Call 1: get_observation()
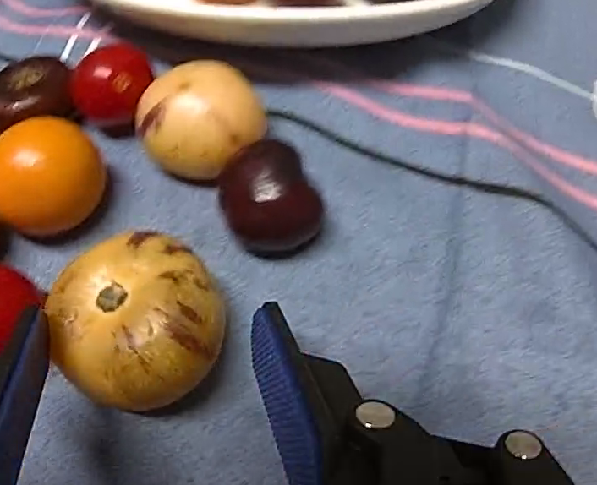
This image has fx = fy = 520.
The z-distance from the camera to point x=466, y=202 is 15.8 cm.
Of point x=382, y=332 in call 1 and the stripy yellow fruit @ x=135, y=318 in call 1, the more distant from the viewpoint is point x=382, y=332 in call 1.
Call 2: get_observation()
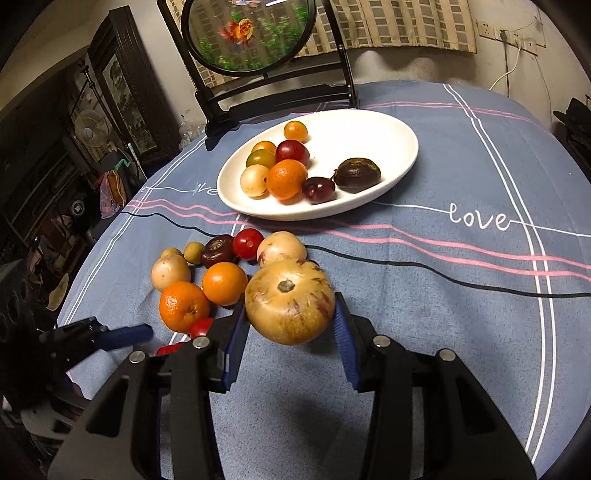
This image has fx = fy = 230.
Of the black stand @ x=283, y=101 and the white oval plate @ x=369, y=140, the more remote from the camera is the black stand.
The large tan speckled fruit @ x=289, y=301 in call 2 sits 10.0 cm from the camera.
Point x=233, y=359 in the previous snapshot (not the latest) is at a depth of 13.8 cm.
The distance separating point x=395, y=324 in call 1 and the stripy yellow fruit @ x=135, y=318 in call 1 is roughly 7.0 cm.
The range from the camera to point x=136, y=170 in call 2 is 156.3 cm.
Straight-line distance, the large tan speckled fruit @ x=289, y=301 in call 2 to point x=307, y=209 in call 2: 9.7 cm.
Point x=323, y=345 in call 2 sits 14.3 cm from the camera.
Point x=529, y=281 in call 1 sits 14.4 cm from the camera.
